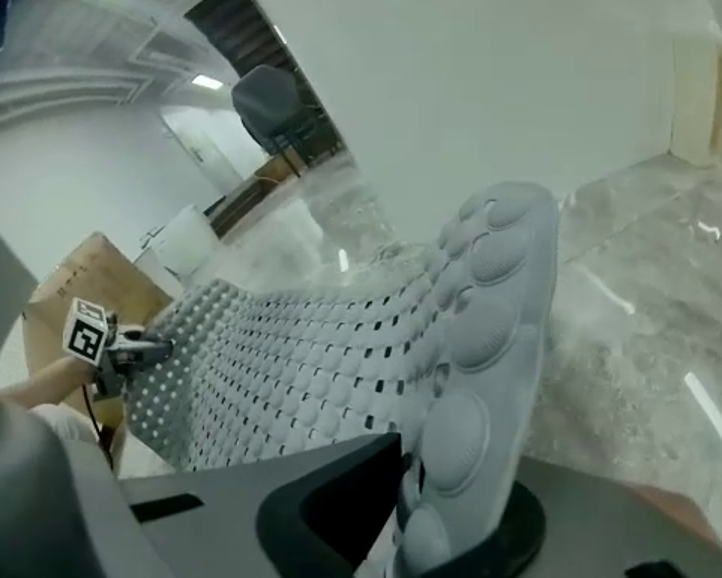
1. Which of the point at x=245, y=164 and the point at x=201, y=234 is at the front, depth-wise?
the point at x=201, y=234
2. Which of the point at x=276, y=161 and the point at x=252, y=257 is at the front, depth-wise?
the point at x=252, y=257
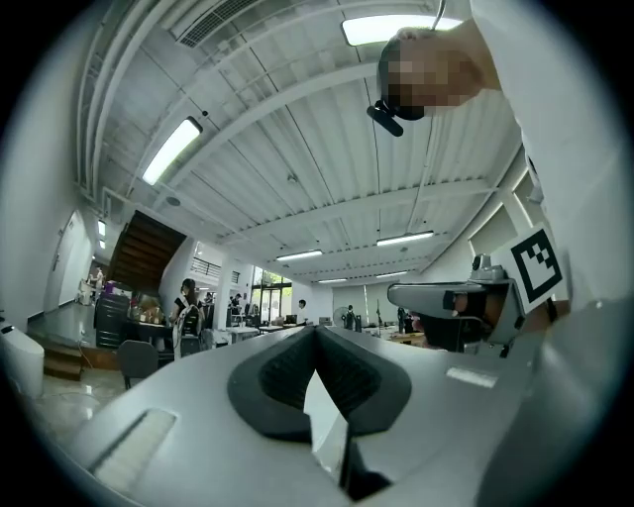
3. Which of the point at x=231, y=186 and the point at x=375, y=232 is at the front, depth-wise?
the point at x=231, y=186
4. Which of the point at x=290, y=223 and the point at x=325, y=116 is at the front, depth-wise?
the point at x=325, y=116
